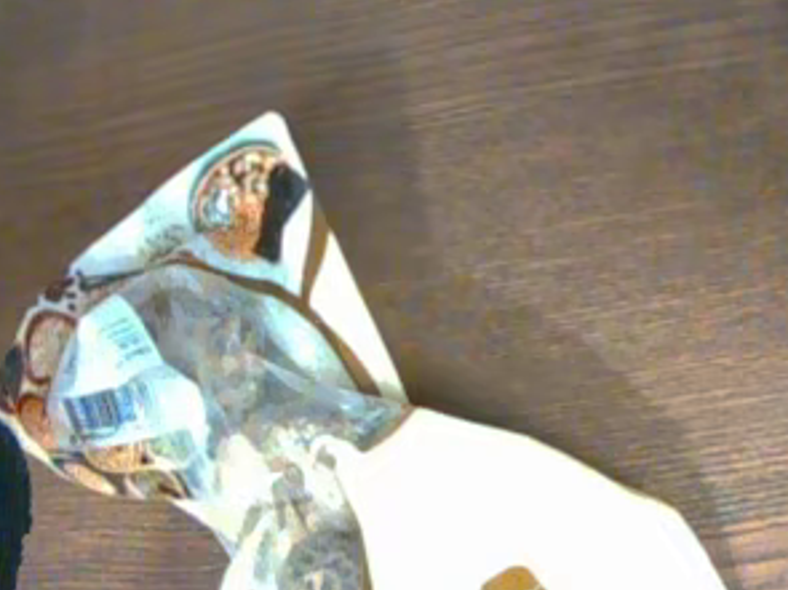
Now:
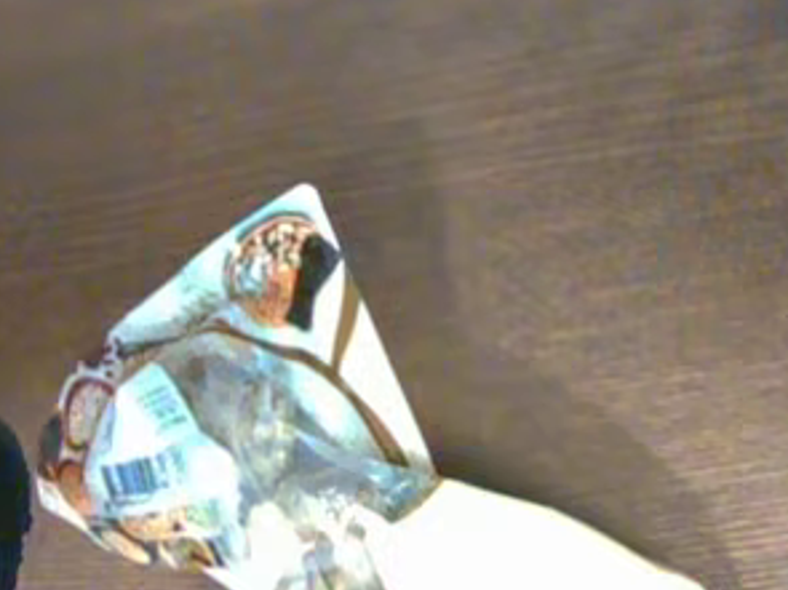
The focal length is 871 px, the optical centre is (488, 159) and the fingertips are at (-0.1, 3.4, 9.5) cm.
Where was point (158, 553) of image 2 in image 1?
[125, 486]
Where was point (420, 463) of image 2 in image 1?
[392, 392]
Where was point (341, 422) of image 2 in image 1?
[311, 353]
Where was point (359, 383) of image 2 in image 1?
[329, 313]
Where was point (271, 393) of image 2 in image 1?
[239, 325]
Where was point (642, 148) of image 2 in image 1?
[617, 74]
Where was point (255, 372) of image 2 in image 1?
[222, 305]
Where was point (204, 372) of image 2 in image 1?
[169, 304]
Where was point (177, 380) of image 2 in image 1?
[141, 312]
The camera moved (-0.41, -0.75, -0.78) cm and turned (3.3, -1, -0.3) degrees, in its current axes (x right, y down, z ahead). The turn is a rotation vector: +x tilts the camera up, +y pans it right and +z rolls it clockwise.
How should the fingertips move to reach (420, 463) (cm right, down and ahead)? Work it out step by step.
In image 1: (392, 392)
Lens distortion: small
Without the rotation = (392, 392) rotated by (-3.3, 1, 0.3) degrees = (404, 446)
Parallax in y = 446 − 463 = -17 px
Pixels from centre = 446 − 159 = 287 px
Depth = (focal length × move down − pixels from centre × move ahead) / parallax = (871 × (-0.75) − 287 × (-0.78)) / (-17) = (-653.25 − (-223.86)) / (-17) = -429.39 / (-17) = 25.3 cm
Right of the camera = (x − centre x) × depth / focal length = (420 − 488) × 25.3 / 871 = -2.0 cm
Down from the camera = (y − centre y) × depth / focal length = (463 − 159) × 25.3 / 871 = 8.8 cm
From the fingertips = (right, down, depth) − fingertips = (-2.0, 8.8, 25.3) − (-0.1, 3.4, 9.5) = (-1.9, 5.4, 15.8) cm
Would closing now pinch that exact spot? no
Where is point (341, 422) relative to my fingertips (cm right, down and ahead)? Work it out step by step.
In image 1: (311, 353)
Lens distortion: small
Without the rotation = (311, 353) rotated by (-3.3, 1, 0.3) degrees = (323, 405)
Parallax in x = 323 − 341 = -18 px
Pixels from centre = 323 − 488 = -165 px
Depth = (focal length × move right − pixels from centre × move ahead) / parallax = (871 × (-0.41) − (-165) × (-0.78)) / (-18) = (-357.11 − 128.7) / (-18) = -485.81 / (-18) = 27.0 cm
Right of the camera = (x − centre x) × depth / focal length = (341 − 488) × 27.0 / 871 = -4.6 cm
Down from the camera = (y − centre y) × depth / focal length = (422 − 159) × 27.0 / 871 = 8.2 cm
From the fingertips = (right, down, depth) − fingertips = (-4.6, 8.2, 27.0) − (-0.1, 3.4, 9.5) = (-4.5, 4.8, 17.5) cm
Would closing now pinch that exact spot? no
